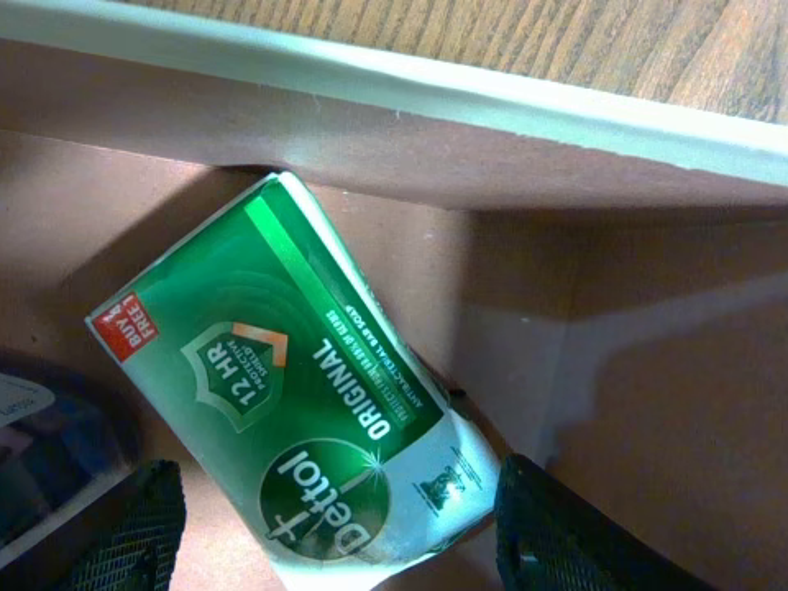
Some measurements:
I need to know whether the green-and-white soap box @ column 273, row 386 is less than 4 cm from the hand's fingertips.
Yes.

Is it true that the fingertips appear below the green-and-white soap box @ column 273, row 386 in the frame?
Yes.

